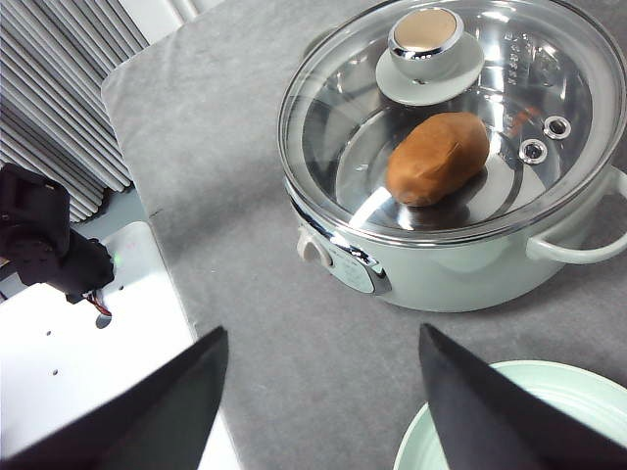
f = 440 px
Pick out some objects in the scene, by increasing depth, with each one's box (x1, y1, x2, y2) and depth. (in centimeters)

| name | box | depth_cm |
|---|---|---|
| light green plate | [394, 360, 627, 470] | 30.8 |
| brown bread roll | [386, 113, 490, 207] | 34.0 |
| light green electric pot | [278, 0, 627, 311] | 35.0 |
| glass pot lid | [278, 0, 626, 245] | 35.2 |

